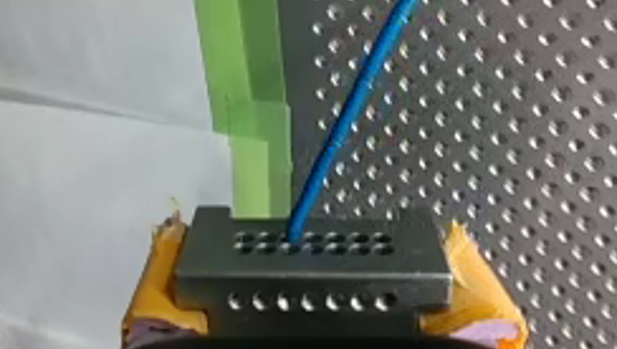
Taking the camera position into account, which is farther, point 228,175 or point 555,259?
point 228,175

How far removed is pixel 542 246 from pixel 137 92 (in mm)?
265

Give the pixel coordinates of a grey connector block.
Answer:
[312,261]

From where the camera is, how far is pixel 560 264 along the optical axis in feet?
1.490

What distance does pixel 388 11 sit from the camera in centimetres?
40.0

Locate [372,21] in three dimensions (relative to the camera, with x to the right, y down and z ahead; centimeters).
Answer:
(3.5, -8.2, 40.5)

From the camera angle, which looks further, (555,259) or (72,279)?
(72,279)

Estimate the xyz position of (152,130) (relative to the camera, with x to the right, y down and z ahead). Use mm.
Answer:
(-101, -29, 492)

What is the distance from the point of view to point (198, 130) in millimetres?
479

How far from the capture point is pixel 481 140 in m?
0.424

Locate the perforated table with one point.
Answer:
[585,137]

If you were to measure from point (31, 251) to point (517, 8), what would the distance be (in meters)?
0.423

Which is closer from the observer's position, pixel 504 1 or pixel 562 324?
pixel 504 1

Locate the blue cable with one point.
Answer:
(395, 24)

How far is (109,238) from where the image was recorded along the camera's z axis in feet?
1.862

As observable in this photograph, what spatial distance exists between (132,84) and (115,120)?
0.033 meters

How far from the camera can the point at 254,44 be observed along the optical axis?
0.434m

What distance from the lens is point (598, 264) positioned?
449 mm

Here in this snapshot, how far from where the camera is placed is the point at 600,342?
472 mm

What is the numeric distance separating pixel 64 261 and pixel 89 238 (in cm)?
4.4
